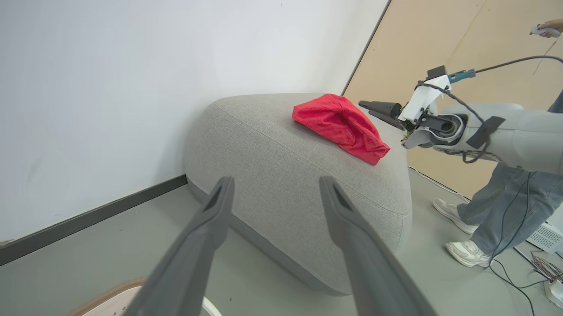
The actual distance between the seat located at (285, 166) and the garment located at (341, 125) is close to 15cm.
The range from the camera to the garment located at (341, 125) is 45cm.
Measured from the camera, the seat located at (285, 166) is 44cm away.
